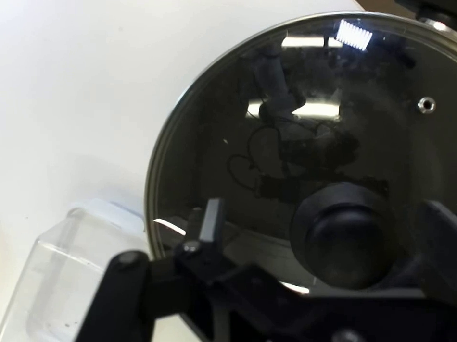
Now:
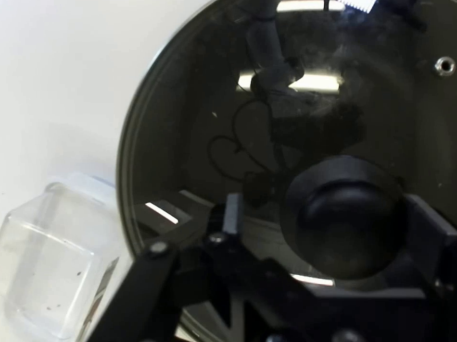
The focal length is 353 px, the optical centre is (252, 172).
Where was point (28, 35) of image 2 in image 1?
[55, 76]
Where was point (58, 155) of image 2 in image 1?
[80, 183]
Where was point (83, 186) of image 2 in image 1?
[102, 211]
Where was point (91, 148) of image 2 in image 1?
[109, 176]
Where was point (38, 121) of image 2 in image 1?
[62, 152]
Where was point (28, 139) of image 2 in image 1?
[52, 168]
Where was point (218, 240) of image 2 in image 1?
on the gripper
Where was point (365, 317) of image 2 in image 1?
on the gripper
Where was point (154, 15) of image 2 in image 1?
[168, 58]
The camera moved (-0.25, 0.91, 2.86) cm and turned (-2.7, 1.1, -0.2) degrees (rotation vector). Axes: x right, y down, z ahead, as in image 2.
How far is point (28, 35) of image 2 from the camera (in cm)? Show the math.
Match in image 1: (55, 76)
Lens distortion: small
Corrected for the turn = (55, 76) rotated by (2.7, -1.1, 0.2) degrees = (43, 56)
Shift in y = 56 - 35 = 21 px
Pixels from centre = 56 - 172 = -116 px
Depth = (focal length * move down - pixels from centre * move ahead) / shift = (353 * 0.91 - (-116) * 2.86) / 21 = (321.23 - (-331.76)) / 21 = 652.99 / 21 = 31.1 cm
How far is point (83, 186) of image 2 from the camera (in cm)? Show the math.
Match in image 1: (102, 211)
Lens distortion: small
Corrected for the turn = (102, 211) rotated by (2.7, -1.1, 0.2) degrees = (94, 194)
Shift in x = 94 - 83 = 11 px
Pixels from centre = 94 - 252 = -158 px
Depth = (focal length * move right - pixels from centre * move ahead) / shift = (353 * (-0.25) - (-158) * 2.86) / 11 = (-88.25 - (-451.88)) / 11 = 363.63 / 11 = 33.1 cm
